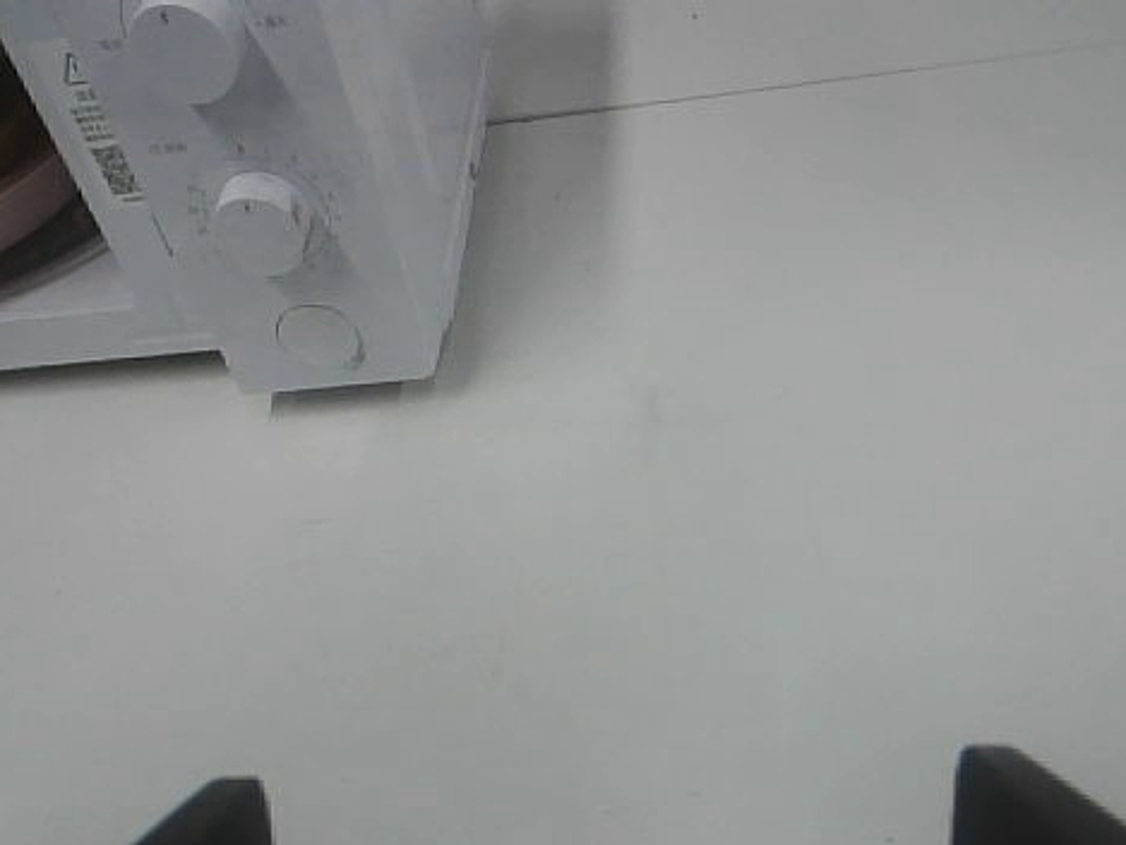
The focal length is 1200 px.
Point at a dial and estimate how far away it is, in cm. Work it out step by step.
Location: (188, 46)
Opposite edges: (128, 52), (243, 52)
Apparent size = 243 − 128 = 115 px
Physical size ≈ 3.9 cm
Distance from the camera = focal length × physical size ÷ apparent size = 1200 × 3.9 ÷ 115 = 40.7 cm
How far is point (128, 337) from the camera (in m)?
0.550
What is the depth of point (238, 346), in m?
0.526
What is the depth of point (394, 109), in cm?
49.3
